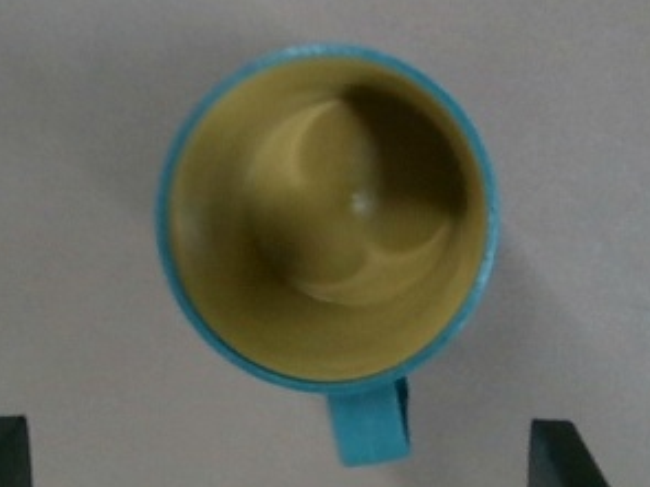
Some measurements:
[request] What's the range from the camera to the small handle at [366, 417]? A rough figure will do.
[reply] 21 centimetres.
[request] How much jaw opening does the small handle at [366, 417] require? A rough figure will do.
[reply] 2 centimetres.
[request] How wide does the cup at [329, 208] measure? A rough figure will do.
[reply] 8 centimetres.
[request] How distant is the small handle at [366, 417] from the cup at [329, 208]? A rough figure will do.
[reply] 10 centimetres.
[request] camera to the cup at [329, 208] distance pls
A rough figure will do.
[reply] 30 centimetres.
